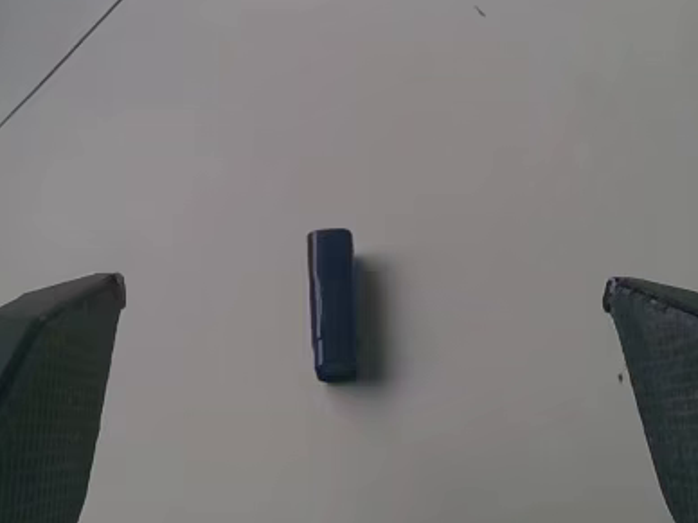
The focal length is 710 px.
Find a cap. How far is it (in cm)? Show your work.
Location: (331, 304)
Edges: (329, 228), (336, 381)
Apparent span = √((336 - 329)² + (381 - 228)²) = 153 px
Physical span ≈ 3.4 cm
Depth = focal length · physical span / apparent span = 710 · 3.4 / 153 = 15.8 cm
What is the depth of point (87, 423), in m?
0.086
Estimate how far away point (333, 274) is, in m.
0.153
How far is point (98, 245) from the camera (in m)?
0.174
